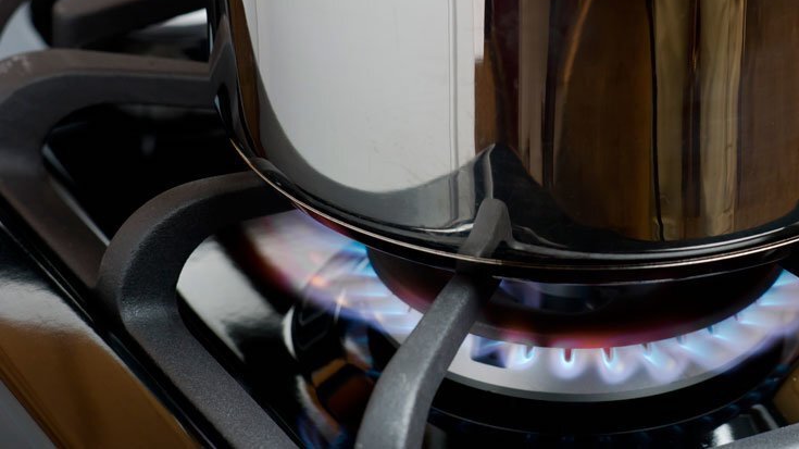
Guess the length of the burner cap at (587,303). In centimetres, please.
=> 8.6 cm
In this picture, how far from the camera is the pot base at (602,262) in centimetres?
=> 47.0 cm
What distance separates the burner cap at (587,303) from the pot base at (602,262) in centimetres?
=> 4.8 cm
